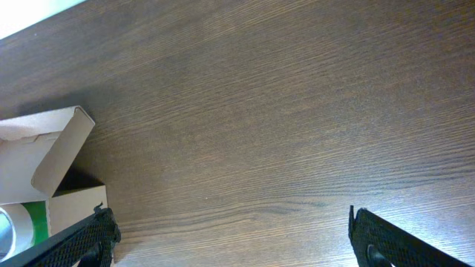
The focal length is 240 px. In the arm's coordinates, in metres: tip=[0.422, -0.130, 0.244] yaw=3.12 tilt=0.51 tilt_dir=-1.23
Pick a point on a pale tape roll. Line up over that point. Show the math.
Pale tape roll: at (15, 211)
Where the gripper would land: (271, 165)
Error right in the image ≈ -0.370 m
Error up in the image ≈ -0.071 m
Image right, in the arm's axes = (cos(yaw), sin(yaw)) = (cos(3.12), sin(3.12)) = (-1.000, 0.022)
Image up, in the arm's axes = (-sin(yaw), cos(yaw)) = (-0.022, -1.000)
Move = error right * image right + error up * image up = -0.370 * (-1.000, 0.022) + (-0.071) * (-0.022, -1.000) = (0.372, 0.063) m
Goal = tip + move = (0.422, -0.130) + (0.372, 0.063) = (0.794, -0.067) m
Length of the move = sqrt(0.372^2 + 0.063^2) = 0.377 m
Lined up before the move (within 0.02 m)? 0.377 >= 0.02, so no
